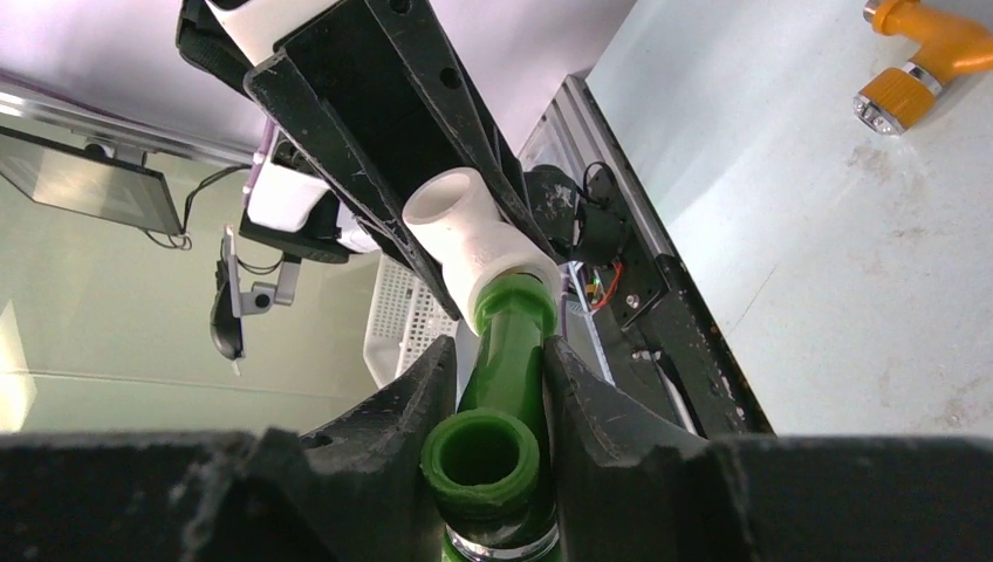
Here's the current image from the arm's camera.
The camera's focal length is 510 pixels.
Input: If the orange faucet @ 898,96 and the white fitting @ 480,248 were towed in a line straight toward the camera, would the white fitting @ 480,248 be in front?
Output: Yes
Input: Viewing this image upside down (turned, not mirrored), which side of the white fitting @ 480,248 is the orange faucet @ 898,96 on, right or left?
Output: Left
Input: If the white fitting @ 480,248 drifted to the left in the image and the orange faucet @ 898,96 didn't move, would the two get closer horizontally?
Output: No
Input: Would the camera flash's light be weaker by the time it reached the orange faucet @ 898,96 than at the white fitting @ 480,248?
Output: Yes
